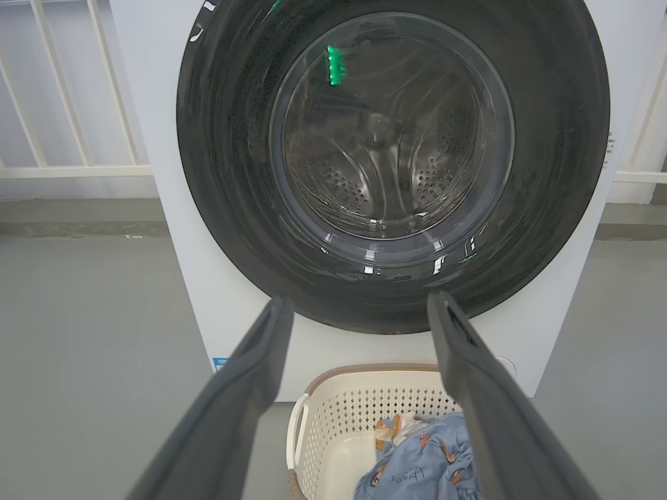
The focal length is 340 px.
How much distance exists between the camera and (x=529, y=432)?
6.2 cm

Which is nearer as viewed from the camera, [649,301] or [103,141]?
[649,301]

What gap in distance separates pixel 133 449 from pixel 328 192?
20.99 inches

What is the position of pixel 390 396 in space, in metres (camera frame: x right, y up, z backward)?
(0.094, -0.244, -0.567)

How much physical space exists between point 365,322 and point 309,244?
13.7 cm

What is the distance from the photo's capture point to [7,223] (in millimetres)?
1331

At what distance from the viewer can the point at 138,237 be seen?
4.353ft

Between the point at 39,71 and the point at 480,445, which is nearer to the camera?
the point at 480,445

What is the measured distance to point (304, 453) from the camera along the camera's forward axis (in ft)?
1.52

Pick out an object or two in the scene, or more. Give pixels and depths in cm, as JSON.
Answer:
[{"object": "door", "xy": [392, 139], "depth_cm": 44.1}, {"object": "basket", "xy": [342, 409], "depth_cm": 57.2}]

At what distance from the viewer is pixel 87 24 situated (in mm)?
1094

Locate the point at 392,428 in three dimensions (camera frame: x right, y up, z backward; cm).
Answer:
(9.4, -28.6, -54.4)

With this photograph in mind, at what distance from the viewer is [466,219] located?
0.46m

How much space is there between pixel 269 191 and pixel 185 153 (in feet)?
0.33

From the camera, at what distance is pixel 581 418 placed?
0.58m

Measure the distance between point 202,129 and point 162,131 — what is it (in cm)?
6.1

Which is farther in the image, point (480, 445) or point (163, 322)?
point (163, 322)

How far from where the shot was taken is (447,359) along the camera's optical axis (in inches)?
3.44
